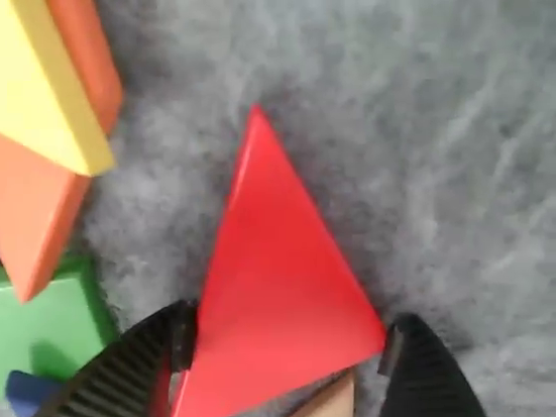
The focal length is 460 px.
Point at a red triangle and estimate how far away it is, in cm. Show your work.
Pixel: (288, 318)
Endpoints: (209, 270), (374, 312)
Size in pixels = √((374 - 209)² + (312 - 270)²) = 170 px
Actual size ≈ 4.0 cm
Distance = focal length × actual size / size in pixels = 460 × 4.0 / 170 = 10.8 cm
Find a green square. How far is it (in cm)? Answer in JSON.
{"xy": [45, 337], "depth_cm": 11.1}
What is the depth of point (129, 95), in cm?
9.1
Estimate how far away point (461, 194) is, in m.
0.10
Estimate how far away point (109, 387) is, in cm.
8.9
